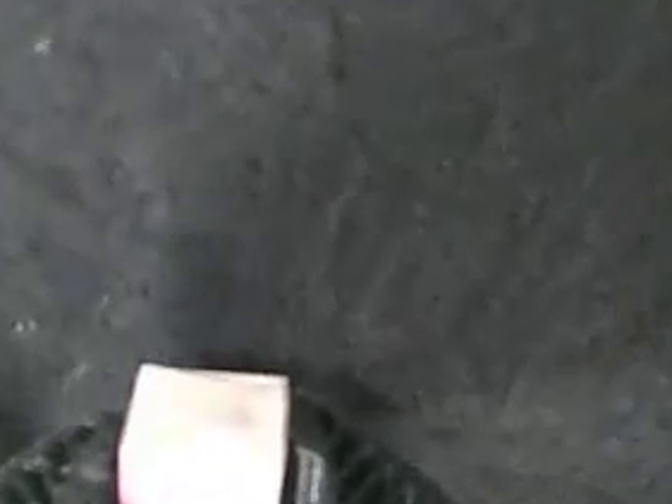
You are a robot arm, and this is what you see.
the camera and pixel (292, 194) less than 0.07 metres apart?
No.
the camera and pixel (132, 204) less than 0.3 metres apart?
Yes.
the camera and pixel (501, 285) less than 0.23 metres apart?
Yes.
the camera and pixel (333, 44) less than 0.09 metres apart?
No.
